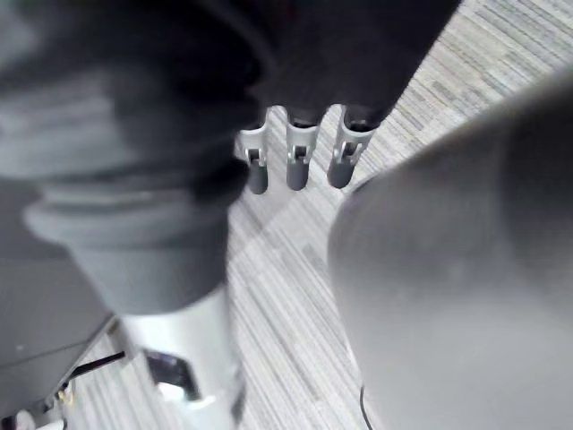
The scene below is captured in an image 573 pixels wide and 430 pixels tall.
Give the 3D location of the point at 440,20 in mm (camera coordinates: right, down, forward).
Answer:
(40, -52, 68)

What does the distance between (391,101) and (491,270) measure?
0.066 m

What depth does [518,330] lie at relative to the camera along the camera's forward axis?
80mm

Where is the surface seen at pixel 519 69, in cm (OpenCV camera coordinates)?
(43.6, -28.3, 48.5)

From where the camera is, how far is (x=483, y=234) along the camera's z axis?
3.57 inches

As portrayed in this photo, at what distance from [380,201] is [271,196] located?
60.2cm

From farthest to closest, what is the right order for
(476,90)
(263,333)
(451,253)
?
(263,333) > (476,90) > (451,253)

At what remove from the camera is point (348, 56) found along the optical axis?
0.232 ft

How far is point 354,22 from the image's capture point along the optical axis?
0.204 ft

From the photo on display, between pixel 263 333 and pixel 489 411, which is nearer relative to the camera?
pixel 489 411

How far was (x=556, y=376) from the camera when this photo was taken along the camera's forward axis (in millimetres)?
74

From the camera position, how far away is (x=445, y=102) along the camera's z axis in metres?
0.542

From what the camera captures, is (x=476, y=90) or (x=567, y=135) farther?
(x=476, y=90)

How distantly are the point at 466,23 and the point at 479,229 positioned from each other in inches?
26.27

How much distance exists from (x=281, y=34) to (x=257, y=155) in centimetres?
9.6

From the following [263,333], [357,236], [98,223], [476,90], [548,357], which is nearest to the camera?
[98,223]

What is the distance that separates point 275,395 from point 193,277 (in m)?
0.748

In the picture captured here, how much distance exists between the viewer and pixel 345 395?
60.2 cm

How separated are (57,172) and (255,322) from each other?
0.727m

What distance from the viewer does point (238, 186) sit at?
0.065 m

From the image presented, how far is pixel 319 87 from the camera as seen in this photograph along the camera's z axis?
0.254 feet

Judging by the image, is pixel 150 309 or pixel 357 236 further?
pixel 357 236

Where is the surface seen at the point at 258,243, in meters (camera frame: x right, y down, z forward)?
(-0.060, 0.050, 0.730)
